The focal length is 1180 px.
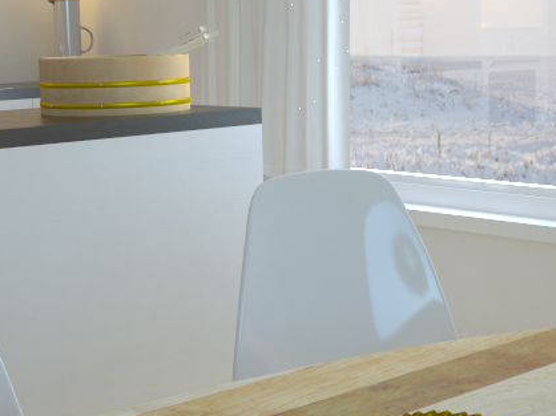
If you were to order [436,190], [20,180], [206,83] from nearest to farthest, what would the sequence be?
[20,180] < [436,190] < [206,83]

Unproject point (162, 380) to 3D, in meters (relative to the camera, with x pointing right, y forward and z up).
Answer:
(-0.27, 2.78, -0.41)

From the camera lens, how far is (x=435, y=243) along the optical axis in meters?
3.89

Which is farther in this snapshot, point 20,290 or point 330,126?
point 330,126

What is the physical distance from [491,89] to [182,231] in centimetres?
141

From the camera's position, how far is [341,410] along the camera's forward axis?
1.28 meters

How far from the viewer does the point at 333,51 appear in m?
4.03

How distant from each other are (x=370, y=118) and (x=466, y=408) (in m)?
2.94

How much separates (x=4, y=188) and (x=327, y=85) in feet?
5.92

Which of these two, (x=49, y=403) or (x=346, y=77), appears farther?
(x=346, y=77)

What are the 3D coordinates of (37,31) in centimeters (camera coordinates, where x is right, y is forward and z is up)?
(-107, 516, 79)

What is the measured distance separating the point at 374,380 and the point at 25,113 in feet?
5.79

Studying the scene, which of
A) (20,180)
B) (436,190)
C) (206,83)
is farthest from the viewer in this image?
(206,83)

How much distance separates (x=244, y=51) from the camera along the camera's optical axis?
434cm

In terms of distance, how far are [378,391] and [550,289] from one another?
2354 mm

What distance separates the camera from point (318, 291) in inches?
77.6

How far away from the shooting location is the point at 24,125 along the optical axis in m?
2.51

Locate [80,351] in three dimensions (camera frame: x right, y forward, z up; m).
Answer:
(-0.44, 2.61, -0.32)

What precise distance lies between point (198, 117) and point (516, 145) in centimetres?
133

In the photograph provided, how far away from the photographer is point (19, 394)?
2.51m

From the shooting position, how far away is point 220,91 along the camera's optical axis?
449cm

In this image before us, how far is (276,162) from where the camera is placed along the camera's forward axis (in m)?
4.22

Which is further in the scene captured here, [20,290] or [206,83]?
[206,83]
